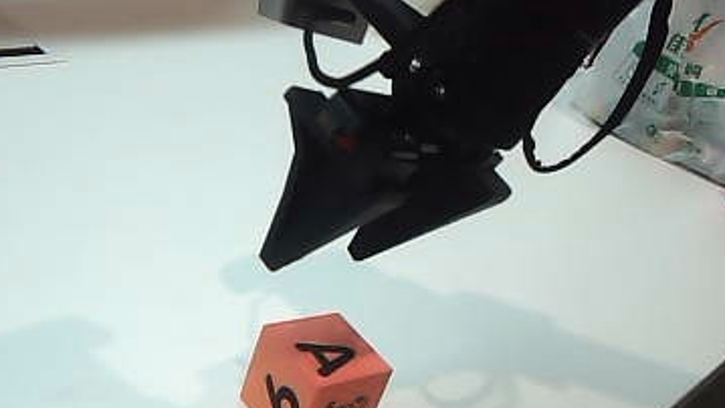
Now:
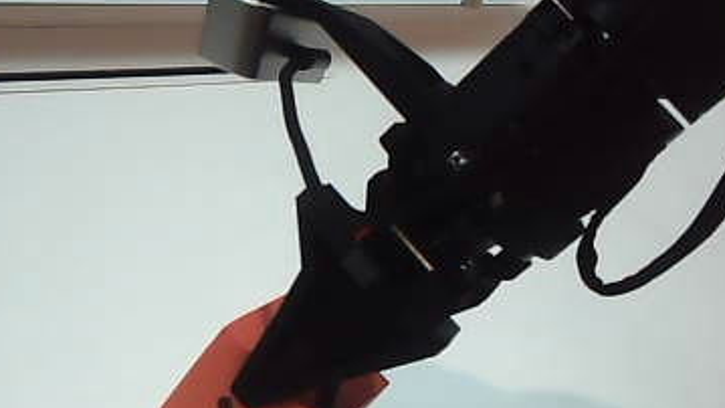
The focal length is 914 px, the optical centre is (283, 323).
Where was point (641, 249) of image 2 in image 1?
hidden
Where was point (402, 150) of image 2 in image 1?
moved
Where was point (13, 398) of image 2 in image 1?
out of view
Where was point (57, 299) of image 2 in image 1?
out of view
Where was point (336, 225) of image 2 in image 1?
moved
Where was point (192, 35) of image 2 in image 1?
out of view
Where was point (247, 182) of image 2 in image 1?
out of view
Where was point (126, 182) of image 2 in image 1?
out of view
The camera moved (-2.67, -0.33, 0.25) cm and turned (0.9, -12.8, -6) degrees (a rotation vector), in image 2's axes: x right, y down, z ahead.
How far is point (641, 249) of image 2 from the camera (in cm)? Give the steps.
In image 1: hidden, so can't triangulate
Estimated depth ≈ 69.2 cm
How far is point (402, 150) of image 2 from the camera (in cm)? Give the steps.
In image 1: it moved, so can't triangulate
Estimated depth ≈ 28.0 cm
